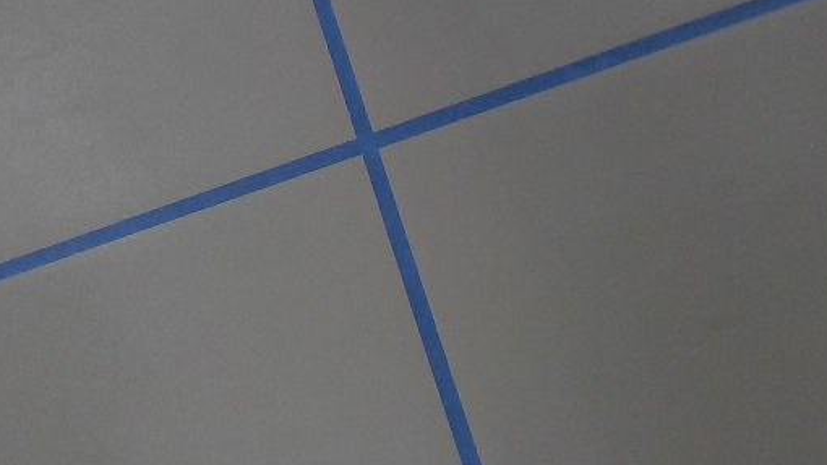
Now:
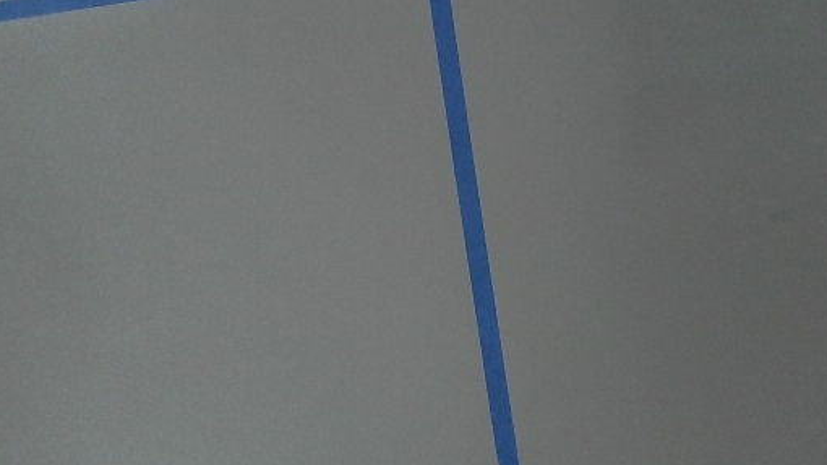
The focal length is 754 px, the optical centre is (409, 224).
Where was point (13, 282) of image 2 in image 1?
out of view
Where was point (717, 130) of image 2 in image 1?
[644, 258]
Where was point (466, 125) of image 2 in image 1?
[421, 290]
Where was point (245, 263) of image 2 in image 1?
[254, 439]
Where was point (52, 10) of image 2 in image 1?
[75, 251]
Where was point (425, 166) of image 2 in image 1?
[392, 331]
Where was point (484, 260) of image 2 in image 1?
[456, 406]
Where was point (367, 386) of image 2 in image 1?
out of view
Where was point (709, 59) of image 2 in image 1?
[624, 196]
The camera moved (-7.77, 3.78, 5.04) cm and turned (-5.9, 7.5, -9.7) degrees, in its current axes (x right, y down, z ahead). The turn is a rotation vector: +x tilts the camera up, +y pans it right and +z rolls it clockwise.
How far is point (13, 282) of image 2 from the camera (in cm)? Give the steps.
Match in image 1: out of view, so can't triangulate
Depth ≈ 37.0 cm
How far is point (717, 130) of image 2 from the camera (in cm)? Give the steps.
Match in image 1: (644, 258)
Lens distortion: small
Corrected for the turn = (644, 258) rotated by (5.9, -7.5, 9.7) degrees = (537, 210)
Parallax in x = 537 − 717 = -180 px
Pixels from centre = 537 − 409 = 128 px
Depth = (focal length × move right − pixels from centre × move ahead) / parallax = (754 × (-7.77) − 128 × 5.04) / (-180) = (-5858.58 − 645.12) / (-180) = -6503.7 / (-180) = 36.1 cm
